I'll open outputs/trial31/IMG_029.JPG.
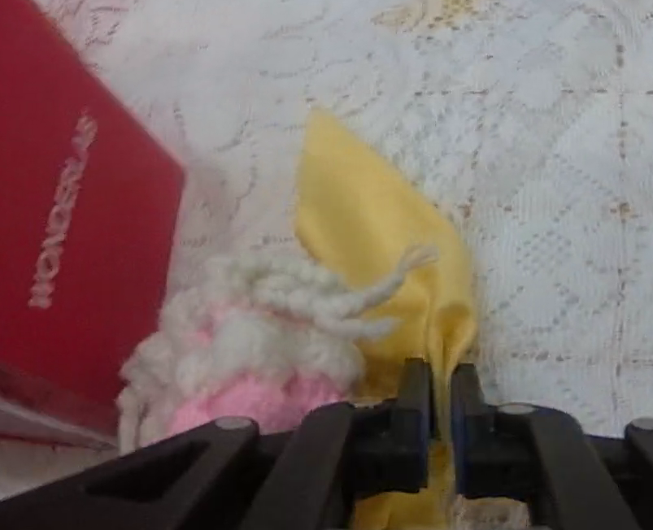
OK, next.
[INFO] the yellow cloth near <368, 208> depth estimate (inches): 6.2
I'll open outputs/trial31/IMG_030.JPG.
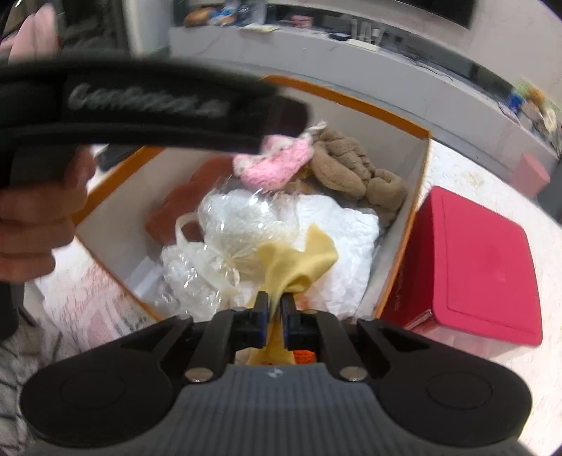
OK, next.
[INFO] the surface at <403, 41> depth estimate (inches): 46.8
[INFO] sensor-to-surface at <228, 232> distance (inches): 7.5
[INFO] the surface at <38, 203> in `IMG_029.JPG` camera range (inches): 6.5
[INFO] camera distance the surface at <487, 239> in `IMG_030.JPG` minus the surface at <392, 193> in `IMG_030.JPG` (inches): -3.2
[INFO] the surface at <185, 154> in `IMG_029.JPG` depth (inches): 9.7
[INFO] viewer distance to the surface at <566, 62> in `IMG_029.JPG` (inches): 7.6
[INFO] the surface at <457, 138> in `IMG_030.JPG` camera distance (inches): 48.8
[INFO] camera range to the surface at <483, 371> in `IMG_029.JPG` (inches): 6.3
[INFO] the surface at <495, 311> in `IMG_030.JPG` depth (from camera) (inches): 4.6
